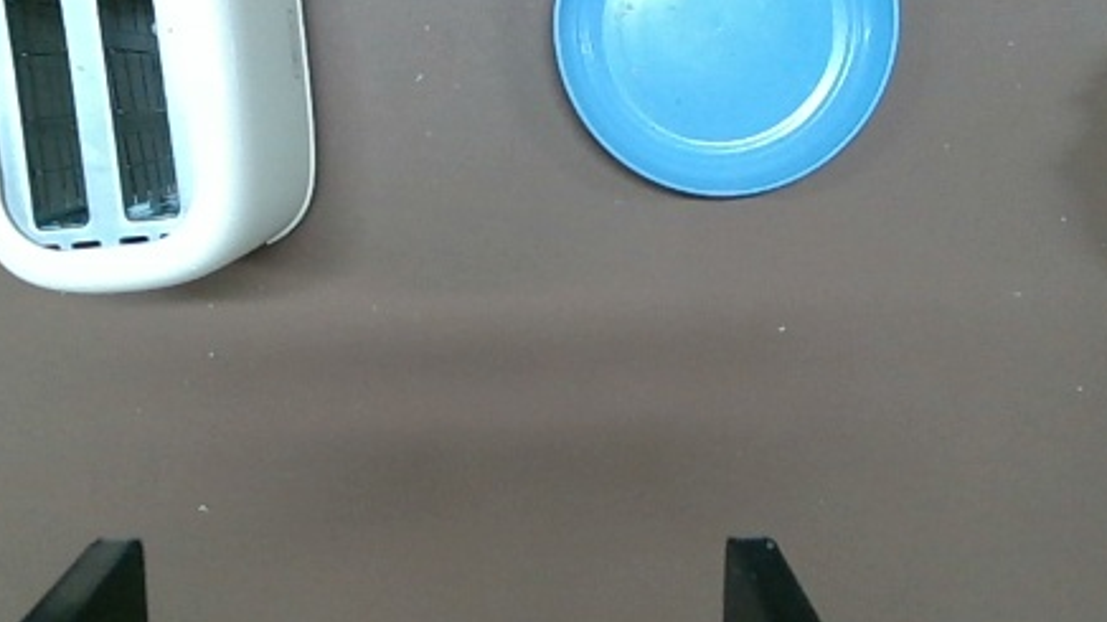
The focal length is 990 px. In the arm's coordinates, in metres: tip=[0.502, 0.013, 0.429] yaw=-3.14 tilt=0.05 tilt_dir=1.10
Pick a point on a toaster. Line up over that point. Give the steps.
Toaster: pixel (128, 138)
Where the gripper would land: (500, 196)
Offset right in the image ≈ -0.165 m
Offset up in the image ≈ 0.050 m
Image right, in the arm's axes = (cos(yaw), sin(yaw)) = (cos(-3.14), sin(-3.14)) = (-1.000, -0.002)
Image up, in the arm's axes = (-sin(yaw), cos(yaw)) = (0.002, -1.000)
Move = offset right · image right + offset up · image up = -0.165 · (-1.000, -0.002) + 0.050 · (0.002, -1.000) = (0.165, -0.050) m
New position = tip + move = (0.502, 0.013) + (0.165, -0.050) = (0.667, -0.037) m
Length of the move = √(0.165² + (-0.050)²) = 0.172 m
Lined up before the move (within 0.02 m)? 0.172 ≥ 0.02, so no
